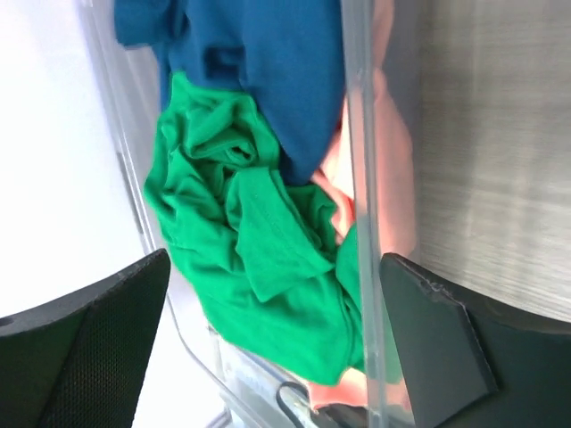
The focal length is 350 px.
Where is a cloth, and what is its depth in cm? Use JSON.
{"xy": [251, 238], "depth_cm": 22.2}
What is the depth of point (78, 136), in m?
0.353
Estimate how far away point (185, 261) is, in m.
0.276
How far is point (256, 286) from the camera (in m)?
0.235
